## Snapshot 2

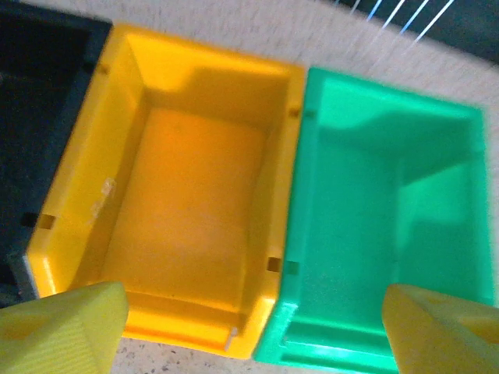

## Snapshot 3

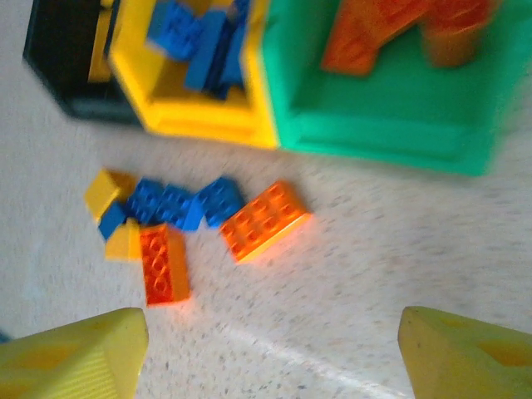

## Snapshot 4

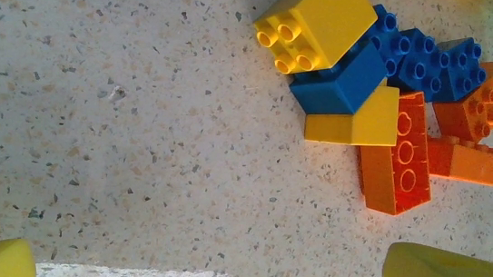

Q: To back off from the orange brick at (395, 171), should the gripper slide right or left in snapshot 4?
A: left
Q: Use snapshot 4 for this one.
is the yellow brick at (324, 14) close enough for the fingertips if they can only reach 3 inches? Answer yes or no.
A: no
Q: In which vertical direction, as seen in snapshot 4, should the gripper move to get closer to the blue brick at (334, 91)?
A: up
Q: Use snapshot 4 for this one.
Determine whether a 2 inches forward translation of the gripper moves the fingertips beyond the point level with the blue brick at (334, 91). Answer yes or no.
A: no
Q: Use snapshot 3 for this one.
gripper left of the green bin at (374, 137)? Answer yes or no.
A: yes
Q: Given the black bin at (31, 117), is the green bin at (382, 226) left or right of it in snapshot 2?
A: right
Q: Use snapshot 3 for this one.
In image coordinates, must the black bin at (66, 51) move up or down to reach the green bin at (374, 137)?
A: down
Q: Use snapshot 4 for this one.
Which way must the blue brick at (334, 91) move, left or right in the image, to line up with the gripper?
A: left
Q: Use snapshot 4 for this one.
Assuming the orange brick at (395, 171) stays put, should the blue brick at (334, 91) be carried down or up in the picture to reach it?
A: down
